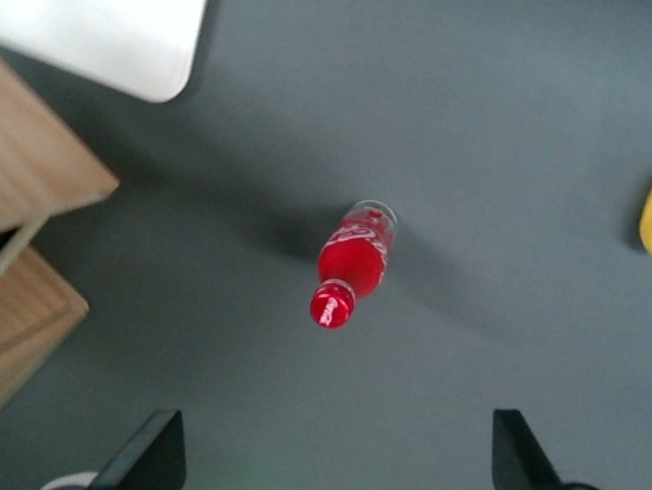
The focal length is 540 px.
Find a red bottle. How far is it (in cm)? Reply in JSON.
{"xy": [354, 251], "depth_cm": 40.6}
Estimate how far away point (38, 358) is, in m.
0.608
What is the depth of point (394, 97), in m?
0.487
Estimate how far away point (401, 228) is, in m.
0.525
